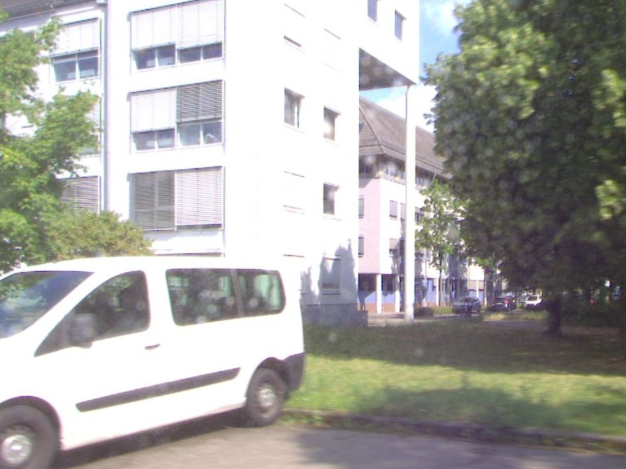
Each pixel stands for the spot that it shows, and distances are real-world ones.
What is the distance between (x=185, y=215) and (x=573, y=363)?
53.8 feet

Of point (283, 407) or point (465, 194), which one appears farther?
point (465, 194)

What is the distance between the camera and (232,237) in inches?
971

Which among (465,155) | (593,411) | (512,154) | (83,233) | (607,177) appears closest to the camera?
(593,411)

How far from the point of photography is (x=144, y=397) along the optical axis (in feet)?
22.4

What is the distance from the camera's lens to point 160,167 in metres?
26.4

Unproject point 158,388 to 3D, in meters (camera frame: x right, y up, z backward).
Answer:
(-1.59, -1.55, -6.91)

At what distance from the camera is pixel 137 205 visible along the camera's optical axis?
26951 millimetres

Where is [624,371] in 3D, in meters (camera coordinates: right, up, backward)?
(6.12, -2.56, -11.95)

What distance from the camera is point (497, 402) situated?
24.4ft

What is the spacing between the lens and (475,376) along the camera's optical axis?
36.6 feet

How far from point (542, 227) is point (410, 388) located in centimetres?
409

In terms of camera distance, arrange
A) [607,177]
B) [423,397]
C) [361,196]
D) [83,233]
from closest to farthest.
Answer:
[423,397] → [607,177] → [83,233] → [361,196]

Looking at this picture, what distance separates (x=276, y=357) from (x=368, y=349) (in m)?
9.08

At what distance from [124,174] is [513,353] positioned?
17552 millimetres

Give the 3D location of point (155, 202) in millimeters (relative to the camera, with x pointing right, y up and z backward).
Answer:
(-6010, 1159, -26476)

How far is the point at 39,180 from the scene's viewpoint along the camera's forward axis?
14.0 m

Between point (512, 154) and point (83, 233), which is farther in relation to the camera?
point (83, 233)

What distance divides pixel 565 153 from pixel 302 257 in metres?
15.4

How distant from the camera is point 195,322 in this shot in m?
7.44

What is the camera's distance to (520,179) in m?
11.4

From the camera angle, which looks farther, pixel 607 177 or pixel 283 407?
pixel 607 177

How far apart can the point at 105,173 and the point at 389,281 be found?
30.8 metres
